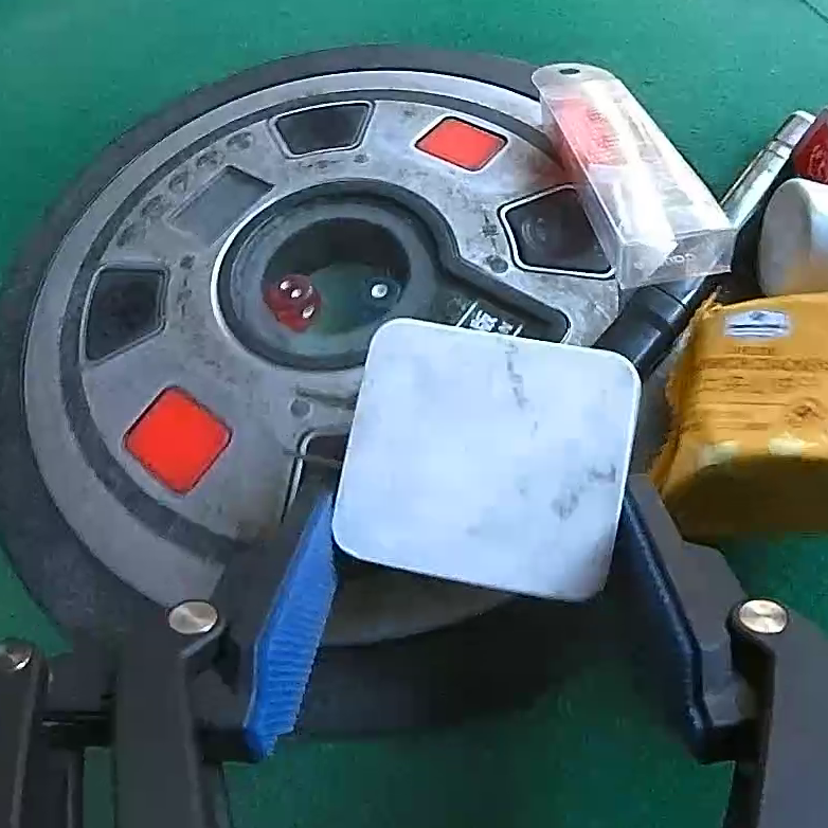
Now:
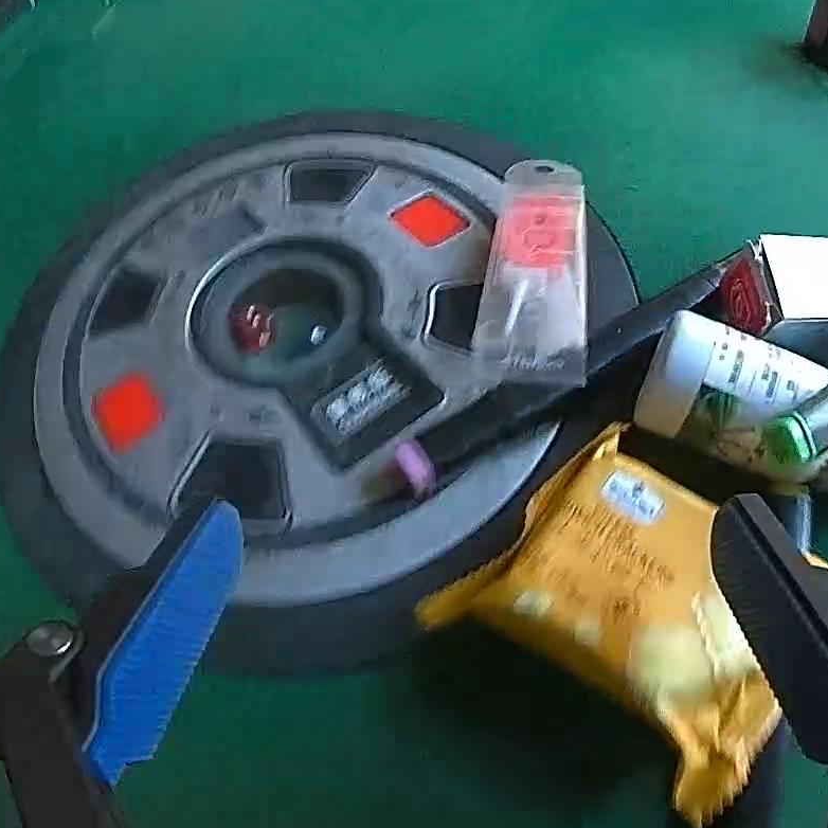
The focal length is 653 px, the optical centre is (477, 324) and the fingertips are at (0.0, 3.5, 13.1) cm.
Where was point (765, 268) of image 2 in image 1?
out of view
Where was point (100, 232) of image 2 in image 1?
[56, 245]
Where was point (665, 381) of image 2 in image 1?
[812, 250]
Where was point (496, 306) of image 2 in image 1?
[608, 207]
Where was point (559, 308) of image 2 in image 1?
[670, 199]
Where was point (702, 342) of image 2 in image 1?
out of view
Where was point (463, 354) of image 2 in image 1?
[564, 272]
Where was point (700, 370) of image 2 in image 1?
out of view
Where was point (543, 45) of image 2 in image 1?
out of view
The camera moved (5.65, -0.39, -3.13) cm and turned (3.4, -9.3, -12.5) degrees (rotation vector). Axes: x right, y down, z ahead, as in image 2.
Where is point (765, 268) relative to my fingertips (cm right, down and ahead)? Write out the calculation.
Match in image 1: out of view, so can't triangulate
Depth by eye ≈ 17.2 cm
Right of the camera ≈ 8.1 cm
Down from the camera ≈ -1.6 cm
From the fingertips = (right, down, depth) − fingertips = (8.1, -1.6, 17.2) − (0.0, 3.5, 13.1) = (8.1, -5.1, 4.1) cm
Between the fingers? no
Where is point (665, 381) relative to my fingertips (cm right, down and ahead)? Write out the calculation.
Match in image 1: (812, 250)
Lens distortion: too large to triangulate
Depth by eye ≈ 15.8 cm
Right of the camera ≈ 4.7 cm
Down from the camera ≈ 1.4 cm
From the fingertips = (right, down, depth) − fingertips = (4.7, 1.4, 15.8) − (0.0, 3.5, 13.1) = (4.7, -2.1, 2.7) cm
Between the fingers? no
